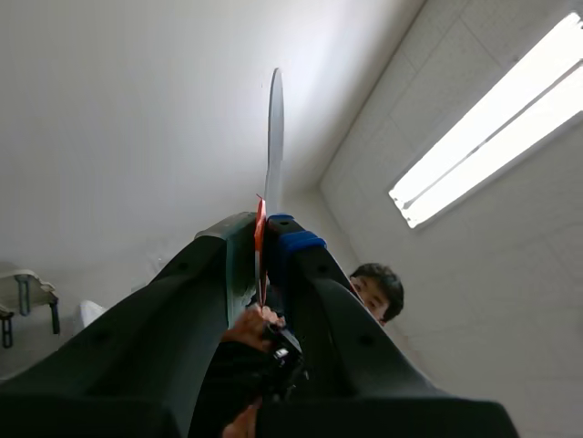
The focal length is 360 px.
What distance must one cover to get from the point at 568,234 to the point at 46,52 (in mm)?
1814

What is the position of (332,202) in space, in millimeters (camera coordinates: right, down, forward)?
(265, -111, 2657)

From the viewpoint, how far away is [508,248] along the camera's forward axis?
154.1cm

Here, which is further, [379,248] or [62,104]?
[379,248]

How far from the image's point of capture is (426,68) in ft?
5.18

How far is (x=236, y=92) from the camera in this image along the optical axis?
1464mm

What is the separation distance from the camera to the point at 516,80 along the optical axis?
1272 millimetres

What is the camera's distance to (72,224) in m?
1.71

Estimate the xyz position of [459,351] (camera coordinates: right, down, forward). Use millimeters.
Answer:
(933, 774, 2029)

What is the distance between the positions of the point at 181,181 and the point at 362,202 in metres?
1.15

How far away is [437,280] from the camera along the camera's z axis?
6.532ft

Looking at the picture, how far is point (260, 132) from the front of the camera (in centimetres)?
179.2

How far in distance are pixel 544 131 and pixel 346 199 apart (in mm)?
1364

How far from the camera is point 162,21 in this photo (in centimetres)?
105.9

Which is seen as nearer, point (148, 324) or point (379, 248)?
point (148, 324)

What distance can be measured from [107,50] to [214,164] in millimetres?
841

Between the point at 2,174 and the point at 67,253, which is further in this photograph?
the point at 67,253
